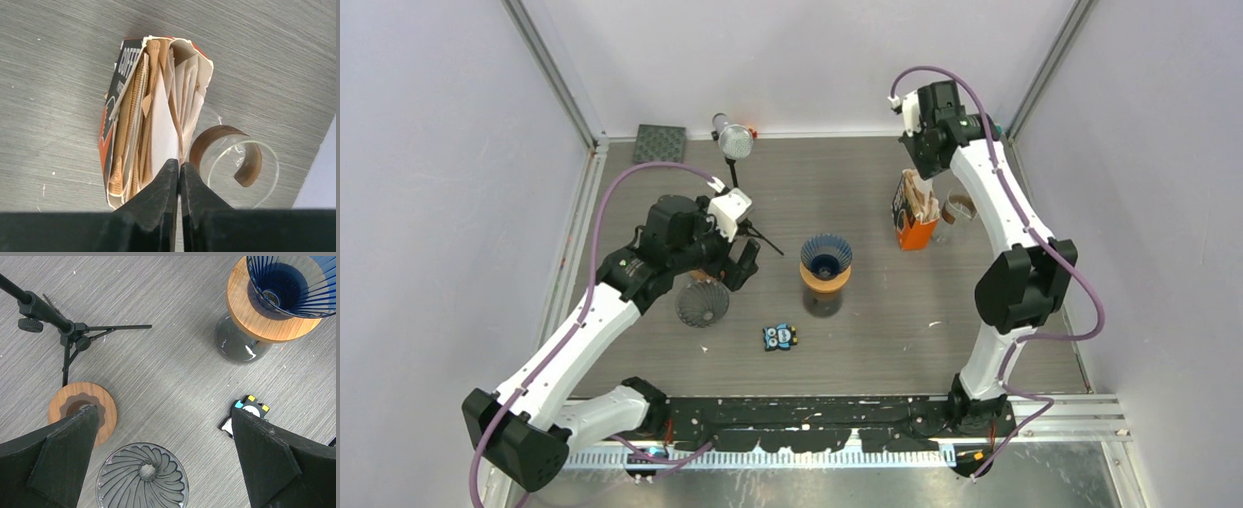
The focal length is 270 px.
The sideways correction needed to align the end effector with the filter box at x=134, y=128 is 34mm left.
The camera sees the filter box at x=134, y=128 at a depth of 204mm.
